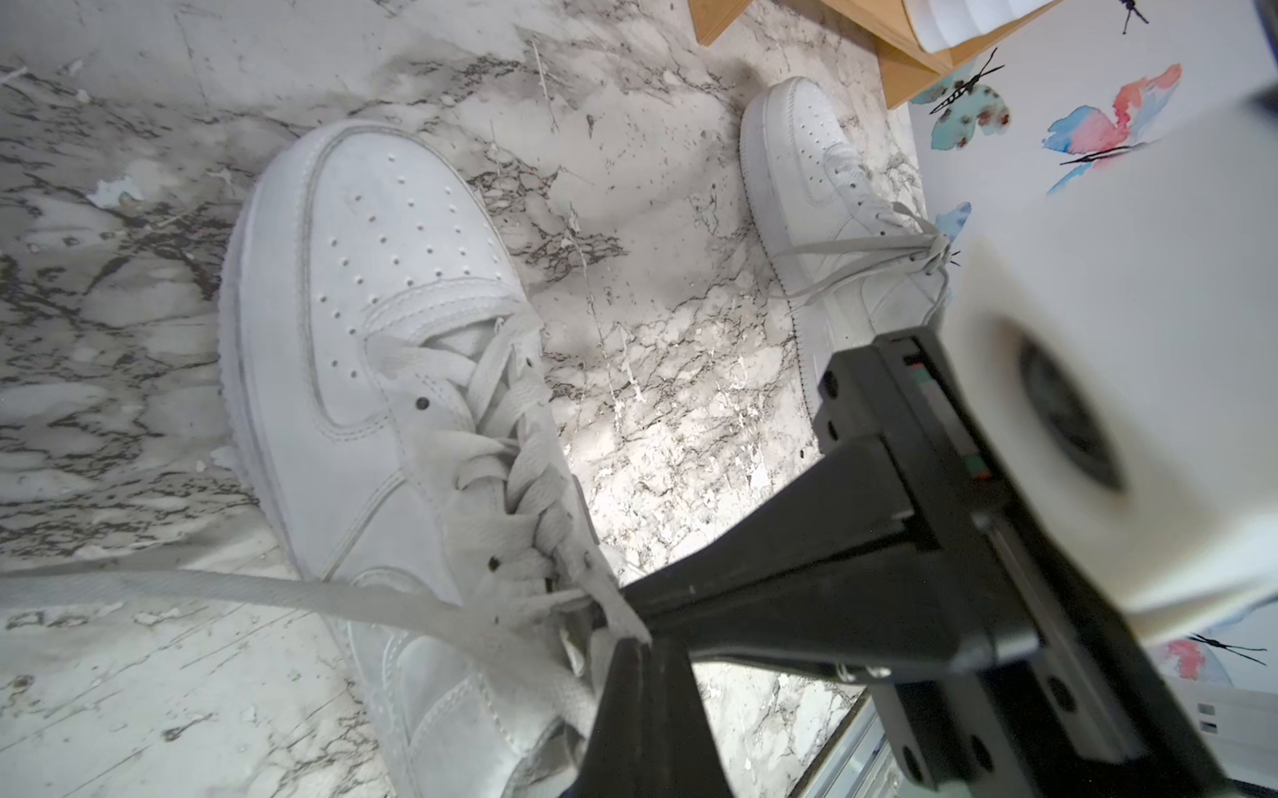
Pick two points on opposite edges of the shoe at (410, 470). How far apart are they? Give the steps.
Physical span ≈ 9.7 cm
Opposite edges: (269, 519), (553, 422)
Apparent span = sqrt((553 - 269)^2 + (519 - 422)^2) = 300 px
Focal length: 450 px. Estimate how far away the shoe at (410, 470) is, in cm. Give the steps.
Depth = focal length * physical span / apparent span = 450 * 9.7 / 300 = 14.6 cm
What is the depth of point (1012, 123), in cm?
59.7
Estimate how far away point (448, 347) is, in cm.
14.2
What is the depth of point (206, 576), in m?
0.15
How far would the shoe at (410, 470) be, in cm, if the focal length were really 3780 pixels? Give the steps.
Depth = focal length * physical span / apparent span = 3780 * 9.7 / 300 = 122.2 cm
